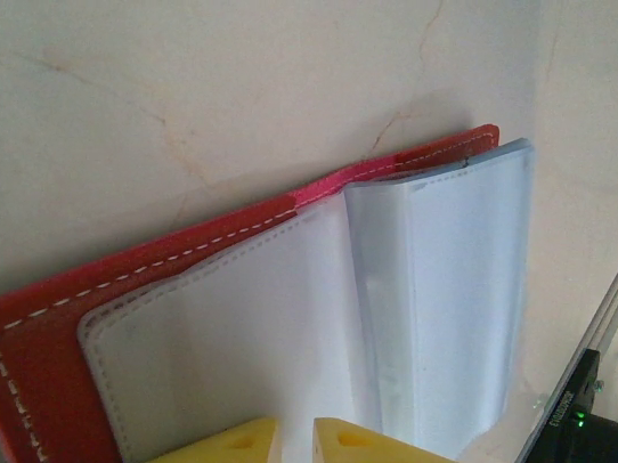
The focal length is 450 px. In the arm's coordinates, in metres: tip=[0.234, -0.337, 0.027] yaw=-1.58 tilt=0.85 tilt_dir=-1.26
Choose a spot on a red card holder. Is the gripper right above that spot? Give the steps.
Red card holder: at (21, 356)
Spot straight below the gripper: (267, 425)
Offset right in the image ≈ -0.045 m
Offset up in the image ≈ 0.031 m
Image right, in the arm's axes = (cos(yaw), sin(yaw)) = (cos(-1.58), sin(-1.58)) = (-0.009, -1.000)
Image up, in the arm's axes = (-sin(yaw), cos(yaw)) = (1.000, -0.009)
Move = offset right × image right + offset up × image up = -0.045 × (-0.009, -1.000) + 0.031 × (1.000, -0.009) = (0.031, 0.045) m
New position = tip + move = (0.234, -0.337) + (0.031, 0.045) = (0.265, -0.292) m
Distance to move = √(0.031² + 0.045²) = 0.055 m
Lined up (within 0.02 m)? 0.055 ≥ 0.02, so no
